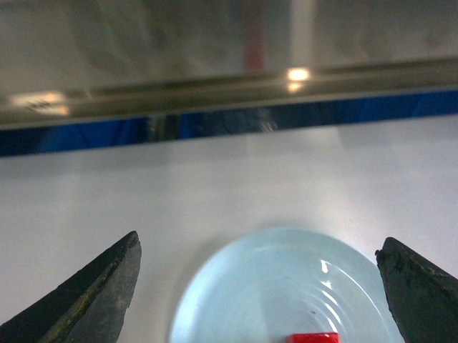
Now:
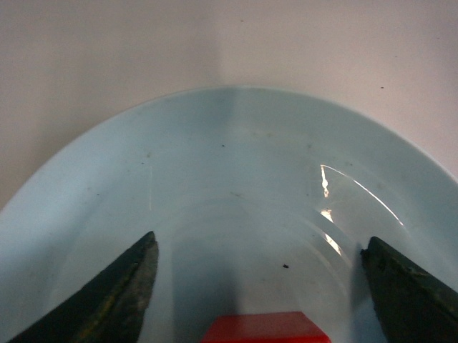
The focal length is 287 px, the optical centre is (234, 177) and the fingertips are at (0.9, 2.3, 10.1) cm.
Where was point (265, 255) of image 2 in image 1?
[304, 307]
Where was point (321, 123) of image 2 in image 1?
[323, 242]
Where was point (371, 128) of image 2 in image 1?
[346, 246]
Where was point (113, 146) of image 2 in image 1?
[225, 255]
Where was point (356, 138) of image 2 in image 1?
[340, 250]
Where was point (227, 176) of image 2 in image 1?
[281, 268]
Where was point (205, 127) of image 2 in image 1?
[269, 244]
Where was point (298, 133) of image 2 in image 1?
[312, 247]
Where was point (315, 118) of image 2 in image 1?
[320, 240]
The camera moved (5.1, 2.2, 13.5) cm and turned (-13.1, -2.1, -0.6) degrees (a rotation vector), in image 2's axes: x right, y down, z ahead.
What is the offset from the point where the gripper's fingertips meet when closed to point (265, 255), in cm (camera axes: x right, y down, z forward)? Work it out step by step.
Match in image 1: (304, 307)
Lens distortion: small
Corrected for the turn = (304, 307) rotated by (13.1, 2.1, 0.6) degrees = (309, 236)
Shift in x = 309 − 265 = 44 px
Pixels from centre = 309 − 234 = 75 px
Depth = (focal length × move right − pixels from centre × move ahead) ÷ shift = (287 × 5.1 − 75 × 13.5) ÷ 44 = (1463.7 − 1012.5) ÷ 44 = 451.2 ÷ 44 = 10.3 cm
Right of the camera = (x − centre x) × depth ÷ focal length = (265 − 234) × 10.3 ÷ 287 = 1.1 cm
Down from the camera = (y − centre y) × depth ÷ focal length = (255 − 177) × 10.3 ÷ 287 = 2.8 cm
Offset = (right, down, depth) − fingertips = (1.1, 2.8, 10.3) − (0.9, 2.3, 10.1) = (0.2, 0.5, 0.2) cm
Between the fingers? yes
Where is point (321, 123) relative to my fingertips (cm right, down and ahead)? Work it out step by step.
Match in image 1: (323, 242)
Lens distortion: small
Corrected for the turn = (323, 242) rotated by (13.1, 2.1, 0.6) degrees = (332, 177)
Shift in y = 177 − 123 = 54 px
Pixels from centre = 177 − 177 = 0 px
Depth = (focal length × move down − pixels from centre × move ahead) ÷ shift = (287 × 2.2 − 0 × 13.5) ÷ 54 = (631.4 − 0) ÷ 54 = 631.4 ÷ 54 = 11.7 cm
Right of the camera = (x − centre x) × depth ÷ focal length = (321 − 234) × 11.7 ÷ 287 = 3.5 cm
Down from the camera = (y − centre y) × depth ÷ focal length = (123 − 177) × 11.7 ÷ 287 = -2.2 cm
Offset = (right, down, depth) − fingertips = (3.5, -2.2, 11.7) − (0.9, 2.3, 10.1) = (2.6, -4.5, 1.6) cm
Between the fingers? no
